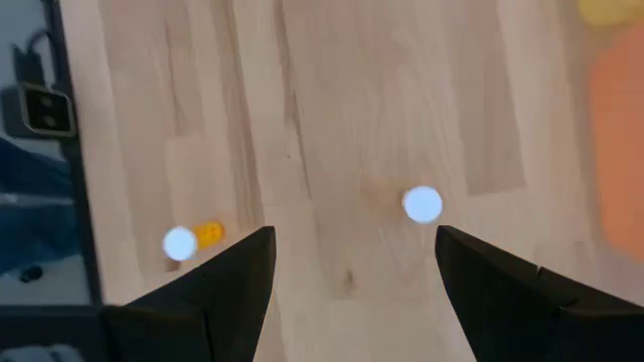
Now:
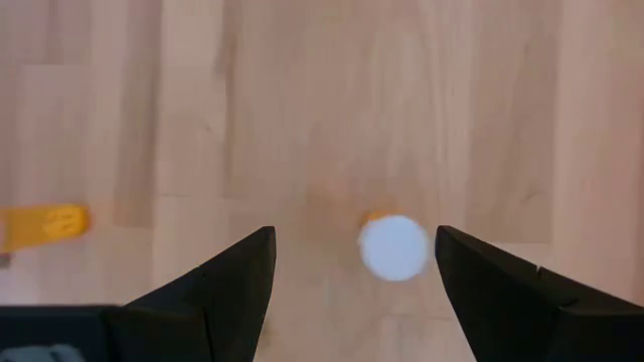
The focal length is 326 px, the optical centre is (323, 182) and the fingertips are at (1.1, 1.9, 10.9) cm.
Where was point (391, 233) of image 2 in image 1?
[419, 195]
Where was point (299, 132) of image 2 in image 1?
[347, 148]
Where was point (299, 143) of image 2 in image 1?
[349, 155]
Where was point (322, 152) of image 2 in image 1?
[365, 158]
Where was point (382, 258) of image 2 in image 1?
[417, 211]
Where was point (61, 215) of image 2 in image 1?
[209, 229]
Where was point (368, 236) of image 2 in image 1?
[406, 200]
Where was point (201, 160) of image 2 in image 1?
[287, 178]
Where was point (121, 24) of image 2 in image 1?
[219, 100]
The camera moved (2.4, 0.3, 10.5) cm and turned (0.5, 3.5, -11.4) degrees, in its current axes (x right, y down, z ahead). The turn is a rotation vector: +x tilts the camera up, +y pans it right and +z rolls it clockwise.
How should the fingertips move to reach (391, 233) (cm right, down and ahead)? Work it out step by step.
Match in image 1: (419, 195)
Lens distortion: small
With the camera's turn undone = (419, 195) rotated by (-0.5, -3.5, 11.4) degrees = (393, 214)
Parallax in y = 214 - 233 = -19 px
Pixels from centre = 214 - 182 = 32 px
Depth = (focal length * move down - pixels from centre * move ahead) / parallax = (326 * 0.3 - 32 * 10.5) / (-19) = (97.8 - 336) / (-19) = -238.2 / (-19) = 12.5 cm
Right of the camera = (x - centre x) * depth / focal length = (391 - 323) * 12.5 / 326 = 2.6 cm
Down from the camera = (y - centre y) * depth / focal length = (233 - 182) * 12.5 / 326 = 2.0 cm
From the fingertips = (right, down, depth) - fingertips = (2.6, 2.0, 12.5) - (1.1, 1.9, 10.9) = (1.5, 0.1, 1.6) cm
Between the fingers? maybe
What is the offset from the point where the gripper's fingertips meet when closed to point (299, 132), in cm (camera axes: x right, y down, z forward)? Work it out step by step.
Match in image 1: (347, 148)
Lens distortion: small
With the camera's turn undone = (347, 148) rotated by (-0.5, -3.5, 11.4) degrees = (333, 154)
Parallax in x = 333 - 299 = 34 px
Pixels from centre = 333 - 323 = 10 px
Depth = (focal length * move right - pixels from centre * move ahead) / parallax = (326 * 2.4 - 10 * 10.5) / 34 = (782.4 - 105) / 34 = 677.4 / 34 = 19.9 cm
Right of the camera = (x - centre x) * depth / focal length = (299 - 323) * 19.9 / 326 = -1.5 cm
Down from the camera = (y - centre y) * depth / focal length = (132 - 182) * 19.9 / 326 = -3.1 cm
From the fingertips = (right, down, depth) - fingertips = (-1.5, -3.1, 19.9) - (1.1, 1.9, 10.9) = (-2.6, -5.0, 9.0) cm
Between the fingers? no
